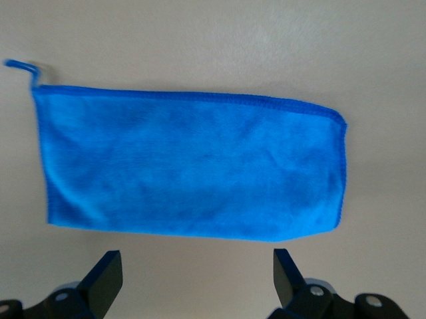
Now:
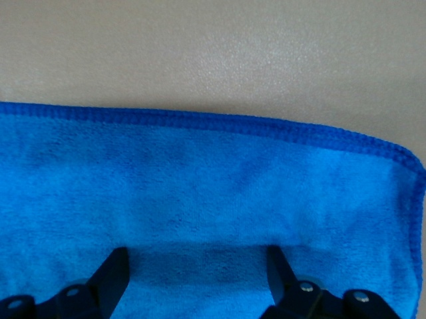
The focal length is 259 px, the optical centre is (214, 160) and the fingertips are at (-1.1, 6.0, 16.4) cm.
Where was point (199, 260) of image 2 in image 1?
[221, 178]
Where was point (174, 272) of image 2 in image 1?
[207, 185]
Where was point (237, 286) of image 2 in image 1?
[243, 194]
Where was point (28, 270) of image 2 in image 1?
[125, 185]
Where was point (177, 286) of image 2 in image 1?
[209, 194]
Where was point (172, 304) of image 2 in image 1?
[206, 205]
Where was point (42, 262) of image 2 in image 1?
[132, 180]
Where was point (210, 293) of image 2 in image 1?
[228, 198]
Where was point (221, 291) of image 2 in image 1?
[234, 197]
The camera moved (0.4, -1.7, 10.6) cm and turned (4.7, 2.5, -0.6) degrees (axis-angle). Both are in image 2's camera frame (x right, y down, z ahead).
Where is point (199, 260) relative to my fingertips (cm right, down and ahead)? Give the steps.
Same point in image 1: (221, 178)
Lens distortion: small
Without the rotation = (221, 178) rotated by (-4.7, -2.5, 0.6) degrees = (209, 200)
Shift in y = 200 - 260 = -60 px
Pixels from centre = 200 - 160 = 40 px
Depth = (focal length * move down - pixels from centre * move ahead) / shift = (259 * (-1.7) - 40 * 10.6) / (-60) = (-440.3 - 424) / (-60) = -864.3 / (-60) = 14.4 cm
Right of the camera = (x - centre x) * depth / focal length = (199 - 214) * 14.4 / 259 = -0.8 cm
Down from the camera = (y - centre y) * depth / focal length = (260 - 160) * 14.4 / 259 = 5.6 cm
Offset = (right, down, depth) - fingertips = (-0.8, 5.6, 14.4) - (-1.1, 6.0, 16.4) = (0.3, -0.4, -2.0) cm
Between the fingers? yes
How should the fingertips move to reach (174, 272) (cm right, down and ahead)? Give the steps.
Same point in image 1: (207, 185)
Lens distortion: small
Without the rotation = (207, 185) rotated by (-4.7, -2.5, 0.6) degrees = (195, 207)
Shift in y = 207 - 272 = -65 px
Pixels from centre = 207 - 160 = 47 px
Depth = (focal length * move down - pixels from centre * move ahead) / shift = (259 * (-1.7) - 47 * 10.6) / (-65) = (-440.3 - 498.2) / (-65) = -938.5 / (-65) = 14.4 cm
Right of the camera = (x - centre x) * depth / focal length = (174 - 214) * 14.4 / 259 = -2.2 cm
Down from the camera = (y - centre y) * depth / focal length = (272 - 160) * 14.4 / 259 = 6.2 cm
Offset = (right, down, depth) - fingertips = (-2.2, 6.2, 14.4) - (-1.1, 6.0, 16.4) = (-1.1, 0.2, -2.0) cm
Between the fingers? yes
